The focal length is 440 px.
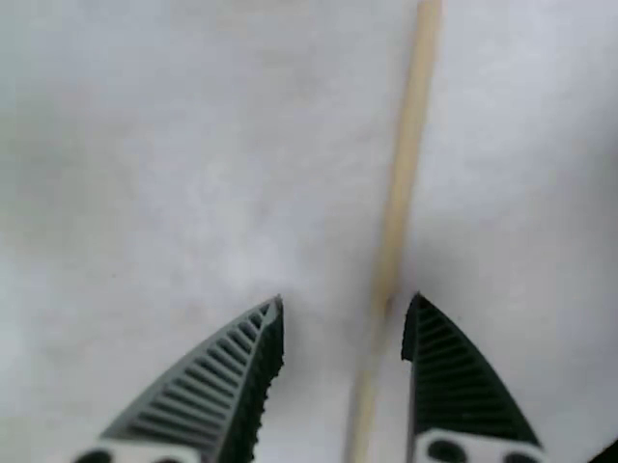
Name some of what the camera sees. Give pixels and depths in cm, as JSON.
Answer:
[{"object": "chopstick", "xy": [400, 173], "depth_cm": 11.2}]

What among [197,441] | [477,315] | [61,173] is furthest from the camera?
[477,315]

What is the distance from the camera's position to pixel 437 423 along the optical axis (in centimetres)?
8.5

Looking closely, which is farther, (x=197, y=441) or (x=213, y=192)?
(x=213, y=192)

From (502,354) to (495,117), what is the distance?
0.08 meters

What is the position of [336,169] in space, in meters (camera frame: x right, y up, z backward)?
(0.009, 0.014, -0.110)

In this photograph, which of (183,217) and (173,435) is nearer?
(173,435)

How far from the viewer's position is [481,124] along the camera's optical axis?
106 millimetres

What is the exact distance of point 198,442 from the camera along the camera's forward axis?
0.271 feet

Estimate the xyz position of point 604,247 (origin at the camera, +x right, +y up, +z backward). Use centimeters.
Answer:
(8.7, -0.6, -12.5)

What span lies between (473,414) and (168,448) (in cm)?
5.8

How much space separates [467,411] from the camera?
0.288ft

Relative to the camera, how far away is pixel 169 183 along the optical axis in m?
0.11

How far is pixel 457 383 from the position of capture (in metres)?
0.10

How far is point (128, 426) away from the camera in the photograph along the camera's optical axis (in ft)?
0.28

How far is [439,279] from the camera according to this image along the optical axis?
131 mm

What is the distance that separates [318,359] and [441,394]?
2.29 inches

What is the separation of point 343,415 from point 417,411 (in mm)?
75
